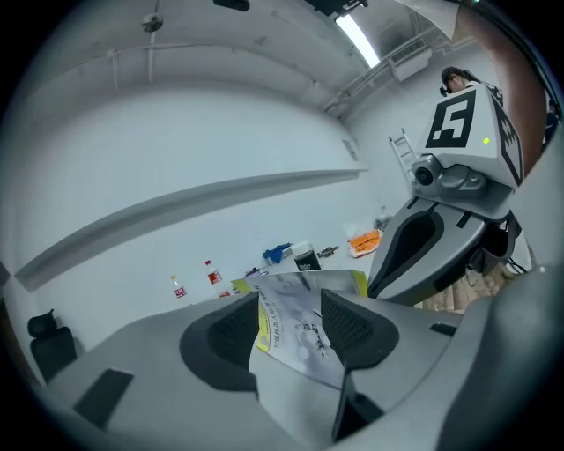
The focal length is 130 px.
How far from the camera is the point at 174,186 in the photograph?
2.335ft

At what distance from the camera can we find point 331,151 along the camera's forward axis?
1.95 m

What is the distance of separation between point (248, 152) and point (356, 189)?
84.58 inches

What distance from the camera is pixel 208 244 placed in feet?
2.90

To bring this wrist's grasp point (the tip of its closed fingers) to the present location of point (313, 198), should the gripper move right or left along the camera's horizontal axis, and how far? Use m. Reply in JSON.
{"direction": "right", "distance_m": 0.322}

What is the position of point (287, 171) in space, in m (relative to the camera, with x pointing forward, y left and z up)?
(1.286, -0.011, 0.551)

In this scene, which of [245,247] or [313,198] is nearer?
[245,247]

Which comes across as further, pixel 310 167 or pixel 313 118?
pixel 313 118

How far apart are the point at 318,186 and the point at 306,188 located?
258 mm

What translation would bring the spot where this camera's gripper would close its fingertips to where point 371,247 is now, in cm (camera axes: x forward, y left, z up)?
(38.3, -34.0, -3.3)

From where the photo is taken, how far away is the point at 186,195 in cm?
80.8

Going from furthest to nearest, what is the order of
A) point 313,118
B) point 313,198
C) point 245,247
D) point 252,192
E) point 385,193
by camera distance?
1. point 385,193
2. point 313,118
3. point 313,198
4. point 252,192
5. point 245,247

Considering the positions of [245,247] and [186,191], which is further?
[245,247]

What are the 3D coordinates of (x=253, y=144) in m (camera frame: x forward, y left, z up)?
(1.142, 0.318, 0.787)

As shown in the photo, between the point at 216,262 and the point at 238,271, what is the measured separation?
0.18m

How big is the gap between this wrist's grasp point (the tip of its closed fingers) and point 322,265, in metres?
0.56

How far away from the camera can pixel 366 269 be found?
39.8cm

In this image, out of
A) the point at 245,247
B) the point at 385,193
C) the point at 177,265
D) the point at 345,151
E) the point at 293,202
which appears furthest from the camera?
the point at 385,193

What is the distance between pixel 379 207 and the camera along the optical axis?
2957 millimetres

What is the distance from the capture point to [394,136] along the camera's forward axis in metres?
2.14

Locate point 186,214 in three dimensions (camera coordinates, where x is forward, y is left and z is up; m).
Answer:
(0.843, 0.732, 0.085)

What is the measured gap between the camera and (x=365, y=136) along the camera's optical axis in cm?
260.4

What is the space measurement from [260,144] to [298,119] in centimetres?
104.3

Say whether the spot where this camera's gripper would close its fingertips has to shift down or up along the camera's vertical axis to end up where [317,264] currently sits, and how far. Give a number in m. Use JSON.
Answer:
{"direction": "down", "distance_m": 0.096}

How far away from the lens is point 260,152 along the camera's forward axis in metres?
1.16

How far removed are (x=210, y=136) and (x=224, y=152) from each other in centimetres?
20.9

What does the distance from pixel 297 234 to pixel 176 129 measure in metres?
1.46
